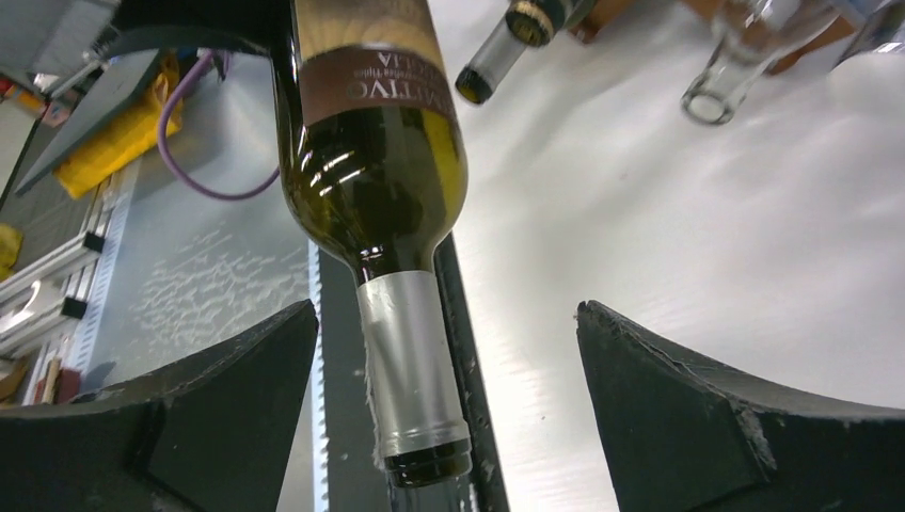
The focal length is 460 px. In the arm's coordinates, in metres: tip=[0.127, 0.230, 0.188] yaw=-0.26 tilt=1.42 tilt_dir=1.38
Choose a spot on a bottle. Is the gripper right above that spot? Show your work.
Bottle: at (371, 152)
Where the gripper would land: (445, 309)
Gap right in the picture ≈ -0.012 m
Gap up in the picture ≈ 0.046 m
Picture right, in the arm's axes = (cos(yaw), sin(yaw)) = (cos(-0.26), sin(-0.26)) = (0.966, -0.257)
Picture up, in the arm's axes = (-sin(yaw), cos(yaw)) = (0.257, 0.966)
Move = gap right · picture right + gap up · picture up = -0.012 · (0.966, -0.257) + 0.046 · (0.257, 0.966) = (0.000, 0.048) m
Goal = tip + move = (0.127, 0.230) + (0.000, 0.048) = (0.127, 0.278) m
Distance to move = √(0.000² + 0.048²) = 0.048 m
Lined up (within 0.02 m)? 0.048 ≥ 0.02, so no
